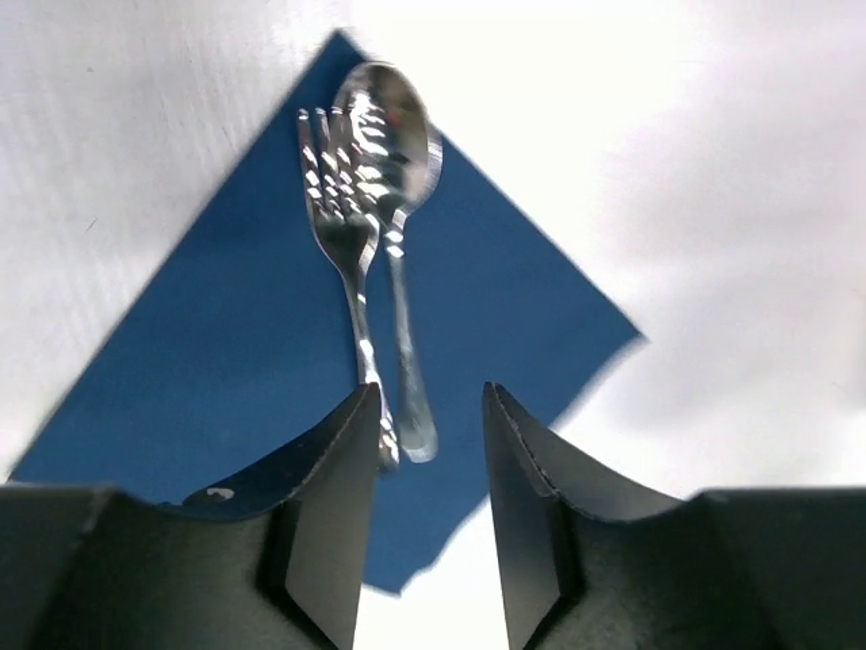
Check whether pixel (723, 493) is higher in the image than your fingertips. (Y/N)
N.
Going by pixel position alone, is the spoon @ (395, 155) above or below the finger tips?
Above.
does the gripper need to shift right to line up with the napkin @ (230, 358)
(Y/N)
N.
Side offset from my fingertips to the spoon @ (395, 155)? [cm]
1.3 centimeters to the left.
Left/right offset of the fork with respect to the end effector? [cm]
3.3 centimeters to the left.
